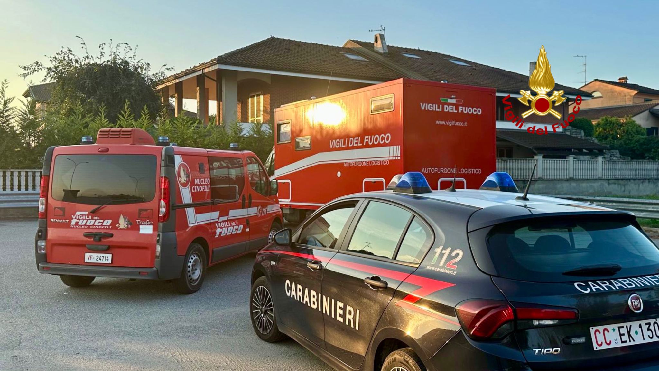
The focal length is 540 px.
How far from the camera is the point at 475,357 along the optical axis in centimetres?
255

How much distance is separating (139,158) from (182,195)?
0.68 meters

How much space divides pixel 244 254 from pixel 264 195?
3.46ft

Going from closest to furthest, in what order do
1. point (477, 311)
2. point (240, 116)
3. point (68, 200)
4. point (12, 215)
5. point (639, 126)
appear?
point (477, 311)
point (68, 200)
point (12, 215)
point (240, 116)
point (639, 126)

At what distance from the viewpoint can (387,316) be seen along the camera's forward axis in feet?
10.3

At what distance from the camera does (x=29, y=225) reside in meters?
14.8

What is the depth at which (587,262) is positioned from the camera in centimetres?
286

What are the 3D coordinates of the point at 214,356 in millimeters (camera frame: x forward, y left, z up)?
(4668, 986, -1470)

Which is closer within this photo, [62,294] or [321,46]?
[62,294]

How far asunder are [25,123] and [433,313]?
18.4 meters

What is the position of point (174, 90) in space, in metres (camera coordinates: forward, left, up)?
(34.91, 9.96, 6.11)

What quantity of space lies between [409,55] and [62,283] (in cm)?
3372

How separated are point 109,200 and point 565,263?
5.43m

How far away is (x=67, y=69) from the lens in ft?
98.6

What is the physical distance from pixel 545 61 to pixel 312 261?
30703 mm

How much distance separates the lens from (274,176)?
542 inches

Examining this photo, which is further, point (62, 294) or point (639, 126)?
point (639, 126)

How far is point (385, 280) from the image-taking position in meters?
3.24

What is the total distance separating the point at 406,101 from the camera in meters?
9.23

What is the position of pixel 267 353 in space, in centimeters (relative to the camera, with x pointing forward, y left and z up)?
(473, 54, -146)

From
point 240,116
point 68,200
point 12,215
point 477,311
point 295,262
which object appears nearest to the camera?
point 477,311

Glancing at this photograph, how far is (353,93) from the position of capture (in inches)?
412
